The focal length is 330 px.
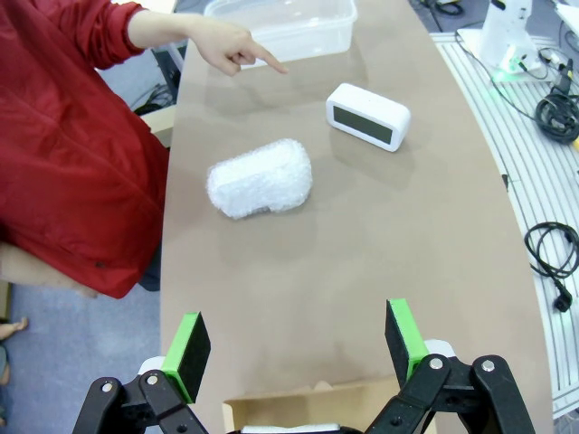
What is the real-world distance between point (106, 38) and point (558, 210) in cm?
99.8

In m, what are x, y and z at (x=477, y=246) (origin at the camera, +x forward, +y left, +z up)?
(0.451, -0.286, -0.037)

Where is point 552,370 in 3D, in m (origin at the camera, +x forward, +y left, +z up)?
(0.452, -0.515, -0.292)

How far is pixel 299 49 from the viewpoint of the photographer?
62.0 cm

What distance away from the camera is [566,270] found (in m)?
0.52

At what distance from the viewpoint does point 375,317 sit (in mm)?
440

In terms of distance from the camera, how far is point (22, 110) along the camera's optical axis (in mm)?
356

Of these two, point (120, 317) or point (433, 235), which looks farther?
point (120, 317)

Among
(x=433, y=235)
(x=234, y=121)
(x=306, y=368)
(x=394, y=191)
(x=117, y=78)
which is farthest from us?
(x=117, y=78)

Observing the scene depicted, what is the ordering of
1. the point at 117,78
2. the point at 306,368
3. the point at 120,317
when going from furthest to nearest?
the point at 117,78, the point at 120,317, the point at 306,368

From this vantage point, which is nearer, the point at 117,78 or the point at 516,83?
the point at 516,83

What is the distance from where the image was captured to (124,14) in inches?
17.43

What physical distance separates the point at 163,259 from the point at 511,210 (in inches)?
23.32

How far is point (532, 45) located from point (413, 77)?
1.608 feet

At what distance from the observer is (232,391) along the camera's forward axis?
0.43 metres

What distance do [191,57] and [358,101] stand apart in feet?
1.57

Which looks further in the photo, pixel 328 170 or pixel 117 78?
pixel 117 78

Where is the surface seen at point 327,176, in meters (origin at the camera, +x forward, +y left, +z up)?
(0.537, -0.060, 0.075)

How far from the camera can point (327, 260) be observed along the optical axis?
1.587 ft

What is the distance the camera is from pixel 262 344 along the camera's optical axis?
45.1 cm

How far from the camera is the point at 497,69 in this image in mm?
725

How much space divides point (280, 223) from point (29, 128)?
0.43m

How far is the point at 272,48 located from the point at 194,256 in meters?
0.44
